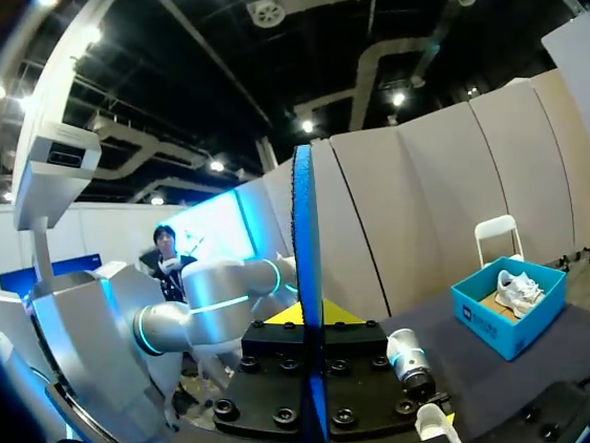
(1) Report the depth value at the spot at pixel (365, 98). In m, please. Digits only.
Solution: 4.24
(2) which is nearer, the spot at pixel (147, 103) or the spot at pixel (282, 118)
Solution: spot at pixel (147, 103)
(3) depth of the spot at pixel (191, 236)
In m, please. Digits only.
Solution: 2.04
